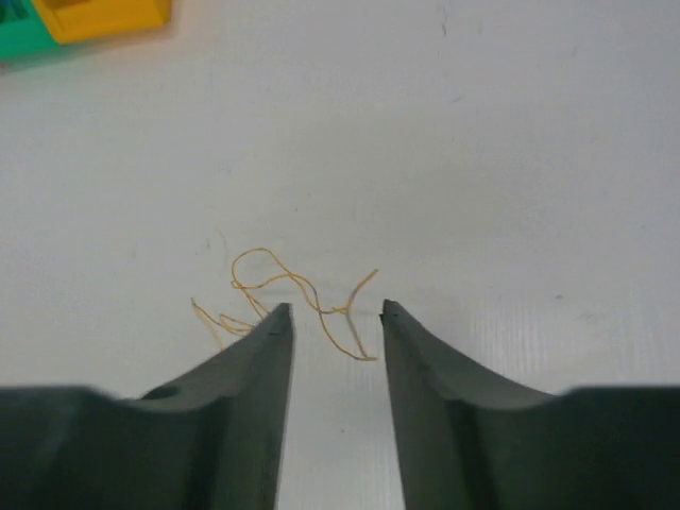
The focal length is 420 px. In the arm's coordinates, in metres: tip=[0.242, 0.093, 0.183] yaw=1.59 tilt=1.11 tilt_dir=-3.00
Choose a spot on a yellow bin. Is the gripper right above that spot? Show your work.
Yellow bin: at (71, 20)
Spot straight below the gripper: (393, 330)
Error right in the picture ~ -0.302 m
Error up in the picture ~ 0.301 m
Picture right, in the arm's axes = (cos(yaw), sin(yaw)) = (cos(1.59), sin(1.59)) = (-0.019, 1.000)
Picture up, in the arm's axes = (-sin(yaw), cos(yaw)) = (-1.000, -0.019)
Move = error right * picture right + error up * picture up = -0.302 * (-0.019, 1.000) + 0.301 * (-1.000, -0.019) = (-0.295, -0.308) m
New position = tip + move = (0.242, 0.093) + (-0.295, -0.308) = (-0.053, -0.215) m
Distance to move = sqrt((-0.295)**2 + (-0.308)**2) = 0.426 m
Lined up (within 0.02 m)? 0.426 >= 0.02, so no
